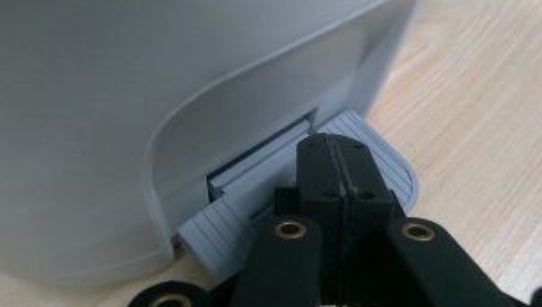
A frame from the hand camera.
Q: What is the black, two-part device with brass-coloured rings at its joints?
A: A robotic gripper
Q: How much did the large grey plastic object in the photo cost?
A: The photo gives no way to tell its price.
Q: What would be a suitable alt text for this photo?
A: A black gripper reaches toward a ridged grey pedal-like part at the base of a grey plastic container on a light wood-grain surface.
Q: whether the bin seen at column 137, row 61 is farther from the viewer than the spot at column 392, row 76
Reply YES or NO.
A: NO
